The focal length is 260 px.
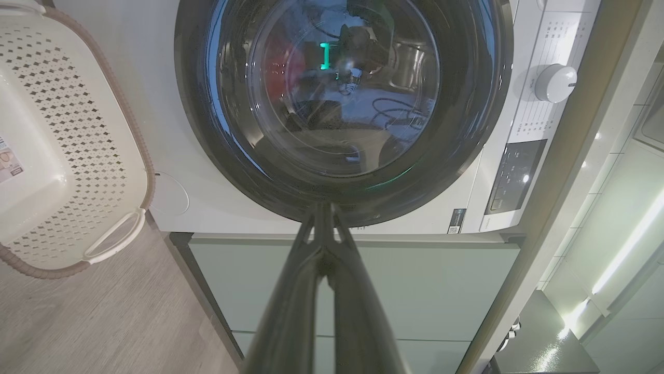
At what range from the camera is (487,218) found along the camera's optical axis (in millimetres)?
514

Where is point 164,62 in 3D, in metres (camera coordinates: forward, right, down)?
(0.394, -0.263, -0.185)

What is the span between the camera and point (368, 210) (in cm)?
47.3

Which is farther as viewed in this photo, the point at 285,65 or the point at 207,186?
the point at 207,186

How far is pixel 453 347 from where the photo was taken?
2.566ft

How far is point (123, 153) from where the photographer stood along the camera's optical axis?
41.1 centimetres

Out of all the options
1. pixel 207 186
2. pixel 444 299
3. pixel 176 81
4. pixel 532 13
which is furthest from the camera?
pixel 444 299

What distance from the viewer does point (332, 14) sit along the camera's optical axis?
0.365m

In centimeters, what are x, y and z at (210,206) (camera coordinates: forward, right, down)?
(54.1, -25.5, 5.9)

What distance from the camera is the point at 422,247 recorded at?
1.821ft

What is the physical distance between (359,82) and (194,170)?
352 mm

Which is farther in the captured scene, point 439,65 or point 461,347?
point 461,347

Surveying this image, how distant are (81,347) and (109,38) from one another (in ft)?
1.794

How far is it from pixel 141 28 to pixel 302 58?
0.249 m

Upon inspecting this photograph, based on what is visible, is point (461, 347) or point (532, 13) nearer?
point (532, 13)

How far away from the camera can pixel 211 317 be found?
877 millimetres

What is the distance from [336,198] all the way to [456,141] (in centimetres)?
22.7

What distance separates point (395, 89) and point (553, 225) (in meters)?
0.408

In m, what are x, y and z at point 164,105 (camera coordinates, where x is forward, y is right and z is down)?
(0.433, -0.287, -0.128)

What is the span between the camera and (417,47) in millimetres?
368

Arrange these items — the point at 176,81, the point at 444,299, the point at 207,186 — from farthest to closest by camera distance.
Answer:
1. the point at 444,299
2. the point at 207,186
3. the point at 176,81

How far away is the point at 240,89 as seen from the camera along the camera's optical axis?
1.355ft

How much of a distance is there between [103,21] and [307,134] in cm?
36.1
